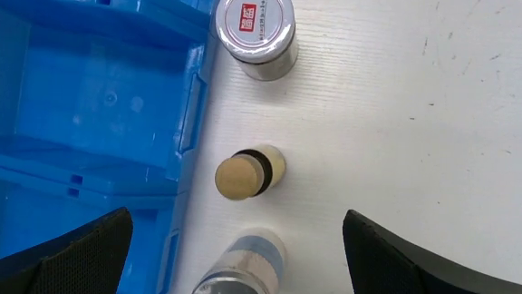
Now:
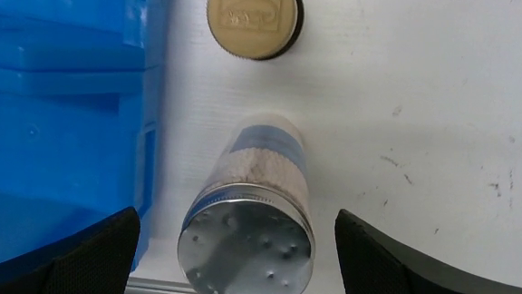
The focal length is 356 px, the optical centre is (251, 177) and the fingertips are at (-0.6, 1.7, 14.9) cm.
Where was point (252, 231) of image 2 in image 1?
out of view
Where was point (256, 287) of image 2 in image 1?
out of view
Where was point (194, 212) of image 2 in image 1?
[197, 287]
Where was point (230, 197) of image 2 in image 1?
[222, 277]
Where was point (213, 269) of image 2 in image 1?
out of view
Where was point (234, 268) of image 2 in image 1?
out of view
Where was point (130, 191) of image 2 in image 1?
[155, 277]
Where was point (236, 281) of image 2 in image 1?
out of view
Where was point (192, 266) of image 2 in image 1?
out of view
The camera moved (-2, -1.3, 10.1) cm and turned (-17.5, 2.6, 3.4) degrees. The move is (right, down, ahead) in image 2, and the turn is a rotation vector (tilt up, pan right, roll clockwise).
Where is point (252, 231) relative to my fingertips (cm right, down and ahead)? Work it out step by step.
Match in image 1: out of view, so can't triangulate
Depth ≈ 13.9 cm
Right of the camera = (x - centre x) · depth / focal length = (252 - 251) · 13.9 / 356 = 0.0 cm
Down from the camera = (y - centre y) · depth / focal length = (231 - 177) · 13.9 / 356 = 2.1 cm
From the fingertips = (right, down, depth) - fingertips = (0.0, 2.1, 13.9) - (-0.6, 1.7, 14.9) = (0.6, 0.4, -1.0) cm
Between the fingers? yes
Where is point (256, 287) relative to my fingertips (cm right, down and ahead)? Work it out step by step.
Match in image 1: out of view, so can't triangulate
Depth ≈ 14.9 cm
Right of the camera = (x - centre x) · depth / focal length = (256 - 251) · 14.9 / 356 = 0.2 cm
Down from the camera = (y - centre y) · depth / focal length = (287 - 177) · 14.9 / 356 = 4.6 cm
From the fingertips = (right, down, depth) - fingertips = (0.2, 4.6, 14.9) - (-0.6, 1.7, 14.9) = (0.8, 2.9, 0.0) cm
Between the fingers? no
